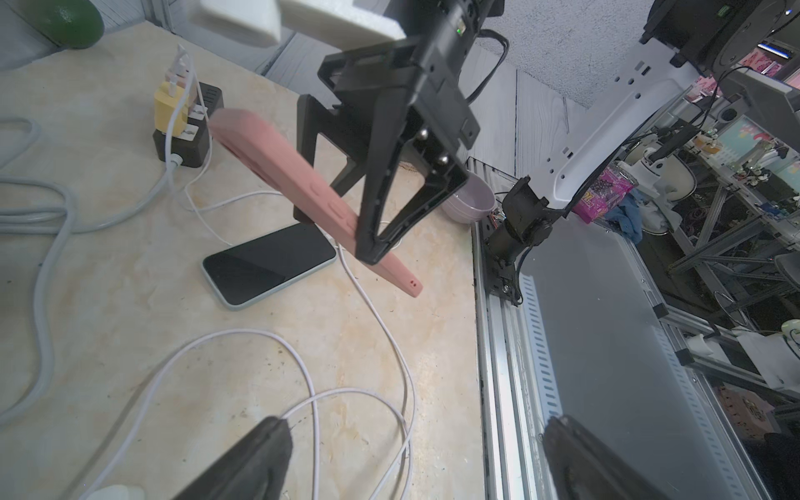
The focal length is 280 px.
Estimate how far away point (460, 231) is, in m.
0.540
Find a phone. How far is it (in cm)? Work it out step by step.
Position in the image: (256, 268)
Edges: (257, 238), (282, 288)
Size in the image = sqrt((282 - 257)**2 + (288 - 238)**2) = 56 px
Real size ~ 7.1 cm
Distance from the camera = focal length * real size / size in the image = 280 * 7.1 / 56 = 35.5 cm
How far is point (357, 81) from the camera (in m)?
0.148
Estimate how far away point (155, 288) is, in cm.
28.6
